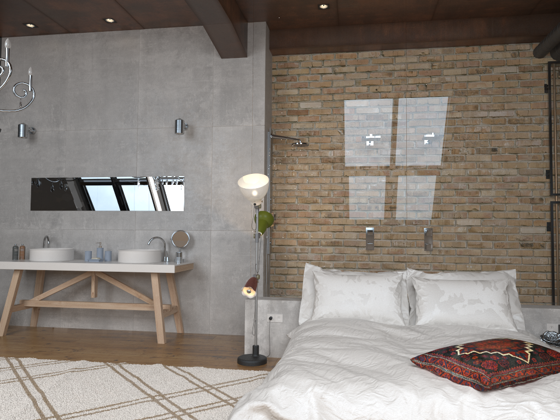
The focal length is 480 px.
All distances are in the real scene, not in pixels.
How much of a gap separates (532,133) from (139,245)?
13.3 feet

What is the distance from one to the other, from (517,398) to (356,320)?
1.55 meters

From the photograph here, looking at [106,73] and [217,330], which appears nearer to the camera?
[217,330]

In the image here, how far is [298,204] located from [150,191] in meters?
1.84

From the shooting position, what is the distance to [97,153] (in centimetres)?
547

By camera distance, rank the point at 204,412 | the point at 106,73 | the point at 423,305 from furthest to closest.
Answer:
the point at 106,73 → the point at 423,305 → the point at 204,412

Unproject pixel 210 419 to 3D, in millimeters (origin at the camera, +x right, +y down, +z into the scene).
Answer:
(-398, 1205, 2793)

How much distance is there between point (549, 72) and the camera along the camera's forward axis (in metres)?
4.17

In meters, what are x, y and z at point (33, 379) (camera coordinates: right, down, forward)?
(-1.78, 1.23, 3.51)

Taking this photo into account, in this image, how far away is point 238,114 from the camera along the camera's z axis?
17.2 ft

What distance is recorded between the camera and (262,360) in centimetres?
398

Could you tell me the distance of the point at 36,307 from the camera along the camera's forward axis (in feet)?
17.9

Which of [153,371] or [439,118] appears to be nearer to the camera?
[153,371]

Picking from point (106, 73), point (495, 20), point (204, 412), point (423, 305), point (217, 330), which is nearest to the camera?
point (204, 412)

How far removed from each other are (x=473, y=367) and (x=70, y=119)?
5.00m

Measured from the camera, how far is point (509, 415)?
2.01 metres

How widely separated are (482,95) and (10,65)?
12.1 feet

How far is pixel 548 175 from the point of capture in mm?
4131

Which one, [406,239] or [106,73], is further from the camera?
[106,73]

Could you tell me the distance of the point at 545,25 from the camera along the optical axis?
13.8 ft

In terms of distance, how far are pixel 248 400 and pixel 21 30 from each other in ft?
17.2

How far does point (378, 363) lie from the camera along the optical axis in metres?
2.58

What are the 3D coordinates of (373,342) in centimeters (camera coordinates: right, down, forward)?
(59, 83, 304)
